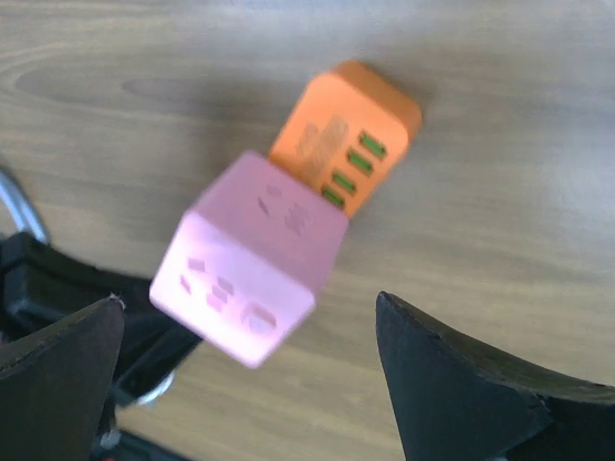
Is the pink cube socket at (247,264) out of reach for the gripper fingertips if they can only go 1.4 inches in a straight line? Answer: Nope
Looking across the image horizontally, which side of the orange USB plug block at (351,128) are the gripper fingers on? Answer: Left
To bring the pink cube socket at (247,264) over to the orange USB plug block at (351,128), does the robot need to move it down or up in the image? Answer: Up
